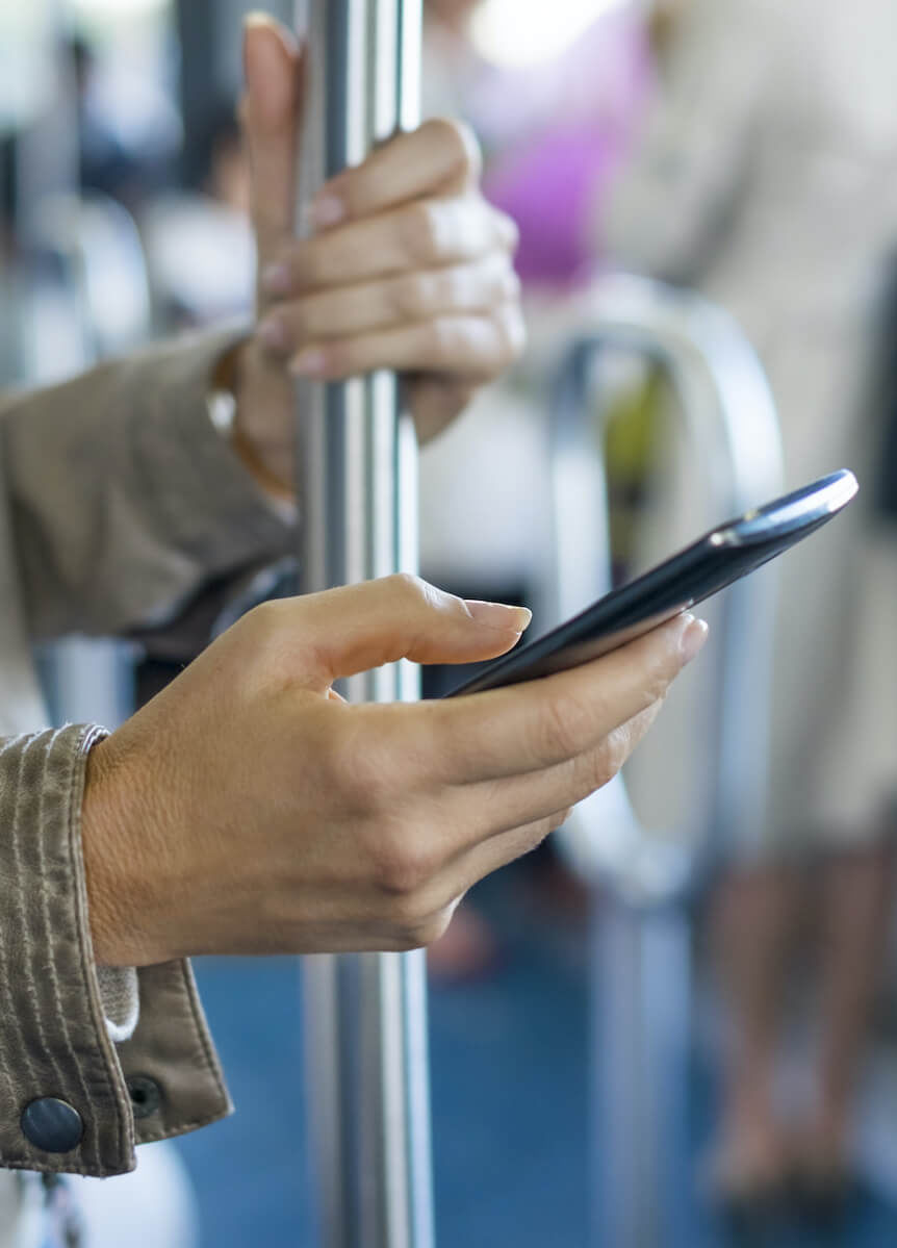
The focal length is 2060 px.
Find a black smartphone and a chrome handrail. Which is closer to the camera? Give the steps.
Black smartphone: at (673, 585), depth ≈ 53.5 cm
Chrome handrail: at (729, 490), depth ≈ 113.2 cm
Comparison: 53.5 < 113.2
Answer: black smartphone
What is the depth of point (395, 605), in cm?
57.4
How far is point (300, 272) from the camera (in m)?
0.761
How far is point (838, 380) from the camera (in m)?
1.467
